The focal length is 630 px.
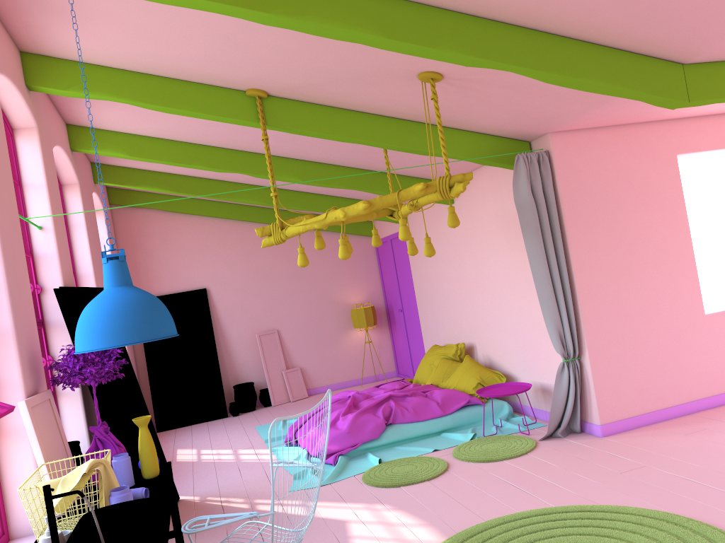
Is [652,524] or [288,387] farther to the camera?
[288,387]

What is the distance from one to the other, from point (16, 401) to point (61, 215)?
8.64 ft

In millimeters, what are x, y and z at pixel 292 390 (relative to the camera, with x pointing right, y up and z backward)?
(-1218, -1957, -10963)

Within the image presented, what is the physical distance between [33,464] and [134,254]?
24.4 ft

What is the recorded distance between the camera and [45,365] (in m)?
4.99

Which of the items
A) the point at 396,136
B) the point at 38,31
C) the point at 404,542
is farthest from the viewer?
the point at 396,136

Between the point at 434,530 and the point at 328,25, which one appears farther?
the point at 434,530

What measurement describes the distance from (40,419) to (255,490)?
2895mm

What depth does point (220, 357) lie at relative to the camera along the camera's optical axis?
1089cm

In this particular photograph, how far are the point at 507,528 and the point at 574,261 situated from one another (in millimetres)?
2771

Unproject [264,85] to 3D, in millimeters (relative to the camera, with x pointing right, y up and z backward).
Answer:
(-838, 1657, -5368)

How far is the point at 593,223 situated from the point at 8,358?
16.4ft

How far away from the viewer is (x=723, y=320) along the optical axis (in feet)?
21.0

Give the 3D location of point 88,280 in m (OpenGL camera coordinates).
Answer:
(-3.18, -0.02, -7.27)

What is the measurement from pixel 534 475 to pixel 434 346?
3.88 meters

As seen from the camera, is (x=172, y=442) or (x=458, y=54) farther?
(x=172, y=442)

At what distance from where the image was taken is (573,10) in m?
3.77

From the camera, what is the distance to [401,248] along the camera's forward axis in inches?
411

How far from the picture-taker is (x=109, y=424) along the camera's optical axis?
5.08m

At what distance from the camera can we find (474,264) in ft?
26.0

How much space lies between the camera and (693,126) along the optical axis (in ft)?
21.1

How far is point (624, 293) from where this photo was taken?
6085 millimetres

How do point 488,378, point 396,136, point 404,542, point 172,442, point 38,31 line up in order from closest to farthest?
point 404,542
point 38,31
point 396,136
point 488,378
point 172,442
